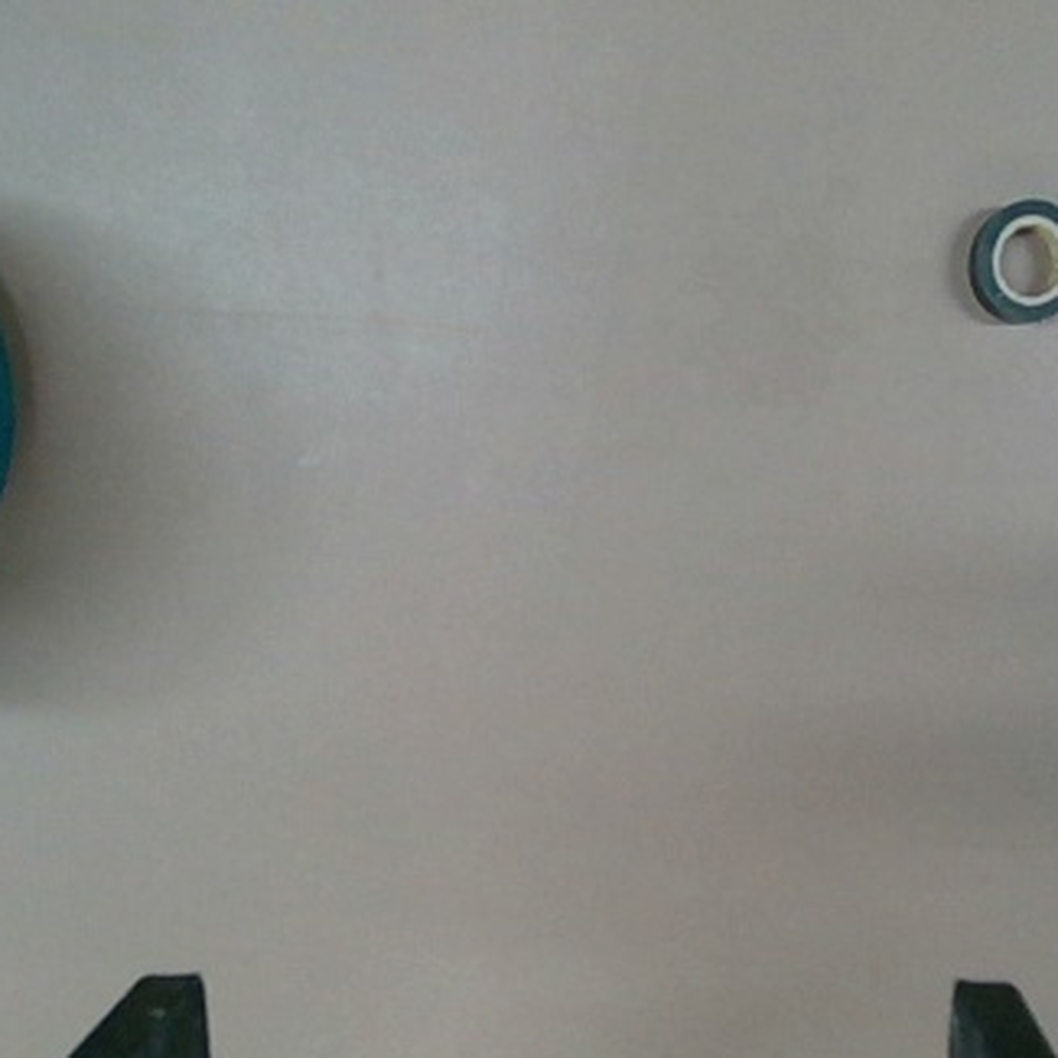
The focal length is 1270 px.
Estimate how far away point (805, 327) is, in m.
0.599
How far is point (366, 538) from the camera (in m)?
0.615
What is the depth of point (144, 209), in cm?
59.3
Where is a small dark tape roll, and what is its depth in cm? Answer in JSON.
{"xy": [1033, 216], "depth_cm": 57.7}
